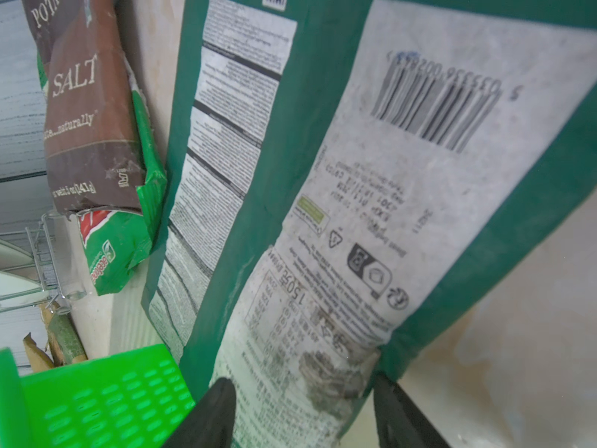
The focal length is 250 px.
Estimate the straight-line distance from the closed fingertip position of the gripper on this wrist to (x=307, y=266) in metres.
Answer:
0.04

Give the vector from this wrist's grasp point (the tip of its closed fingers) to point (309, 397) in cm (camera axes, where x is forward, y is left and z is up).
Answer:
(0.3, -0.1, -0.7)

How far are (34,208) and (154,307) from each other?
38.0cm

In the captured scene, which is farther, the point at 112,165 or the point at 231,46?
the point at 112,165

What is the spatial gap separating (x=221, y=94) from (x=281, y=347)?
0.12m

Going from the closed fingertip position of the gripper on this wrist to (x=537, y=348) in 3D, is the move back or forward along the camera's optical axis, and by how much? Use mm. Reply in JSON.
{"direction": "back", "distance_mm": 24}

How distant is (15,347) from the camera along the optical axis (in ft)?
1.61

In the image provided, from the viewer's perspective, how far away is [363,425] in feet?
0.32

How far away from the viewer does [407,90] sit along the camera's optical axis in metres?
0.08

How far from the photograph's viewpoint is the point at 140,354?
0.594 feet

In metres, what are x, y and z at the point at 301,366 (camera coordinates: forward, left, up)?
(0.098, -0.001, -0.053)

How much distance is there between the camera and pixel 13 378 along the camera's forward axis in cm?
12.4

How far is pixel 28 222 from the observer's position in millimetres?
427

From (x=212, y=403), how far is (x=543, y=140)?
11.2cm

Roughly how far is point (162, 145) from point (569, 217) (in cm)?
21.0

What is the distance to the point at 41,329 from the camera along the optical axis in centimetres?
51.2

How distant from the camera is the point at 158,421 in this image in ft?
0.48

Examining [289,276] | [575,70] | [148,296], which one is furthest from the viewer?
[148,296]

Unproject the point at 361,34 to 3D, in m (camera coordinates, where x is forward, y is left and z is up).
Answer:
(0.088, -0.022, 0.059)

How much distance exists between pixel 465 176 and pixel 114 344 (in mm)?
394

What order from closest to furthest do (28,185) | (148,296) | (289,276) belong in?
1. (289,276)
2. (148,296)
3. (28,185)

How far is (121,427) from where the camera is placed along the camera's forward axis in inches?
5.31

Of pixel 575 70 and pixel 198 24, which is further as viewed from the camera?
pixel 198 24

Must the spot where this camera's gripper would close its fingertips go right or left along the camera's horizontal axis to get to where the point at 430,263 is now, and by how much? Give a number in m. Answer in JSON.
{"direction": "right", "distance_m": 0.037}

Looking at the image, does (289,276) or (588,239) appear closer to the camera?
(588,239)

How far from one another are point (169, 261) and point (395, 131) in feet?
0.58

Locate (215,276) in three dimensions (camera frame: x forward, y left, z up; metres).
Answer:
(0.153, 0.051, -0.030)
